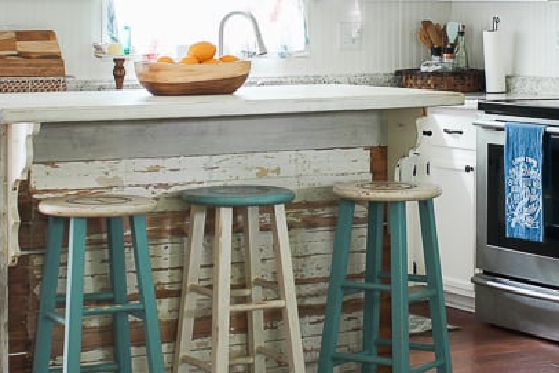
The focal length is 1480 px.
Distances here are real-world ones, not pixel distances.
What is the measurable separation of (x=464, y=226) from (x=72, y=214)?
8.84 feet

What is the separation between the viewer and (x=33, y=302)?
13.5ft

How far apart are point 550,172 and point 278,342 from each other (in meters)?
1.57

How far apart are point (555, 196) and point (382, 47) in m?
1.63

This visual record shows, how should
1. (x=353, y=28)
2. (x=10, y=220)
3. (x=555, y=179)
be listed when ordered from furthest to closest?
(x=353, y=28) > (x=555, y=179) > (x=10, y=220)

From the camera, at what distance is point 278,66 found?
21.9ft

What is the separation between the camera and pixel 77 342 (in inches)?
152

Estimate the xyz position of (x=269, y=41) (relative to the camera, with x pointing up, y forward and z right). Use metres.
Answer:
(0.65, 6.65, -0.05)

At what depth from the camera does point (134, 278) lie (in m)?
4.25

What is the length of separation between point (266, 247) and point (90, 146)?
635 mm

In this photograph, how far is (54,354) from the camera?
4.16 meters

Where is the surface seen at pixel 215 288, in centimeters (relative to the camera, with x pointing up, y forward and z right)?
(-28, 405, -17)

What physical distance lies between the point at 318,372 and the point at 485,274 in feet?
5.64

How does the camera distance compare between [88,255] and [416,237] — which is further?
[416,237]

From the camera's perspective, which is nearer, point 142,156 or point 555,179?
point 142,156

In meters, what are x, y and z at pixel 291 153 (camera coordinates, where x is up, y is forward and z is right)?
(0.10, 4.47, 0.04)

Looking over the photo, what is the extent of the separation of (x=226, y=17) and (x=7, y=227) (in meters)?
2.52

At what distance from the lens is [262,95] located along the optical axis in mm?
4367

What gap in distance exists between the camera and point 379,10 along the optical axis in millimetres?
6895

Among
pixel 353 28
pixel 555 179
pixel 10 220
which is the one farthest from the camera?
pixel 353 28

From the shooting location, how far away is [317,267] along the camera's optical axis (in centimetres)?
454

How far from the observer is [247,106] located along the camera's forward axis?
4.14 metres

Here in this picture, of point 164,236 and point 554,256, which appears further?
point 554,256
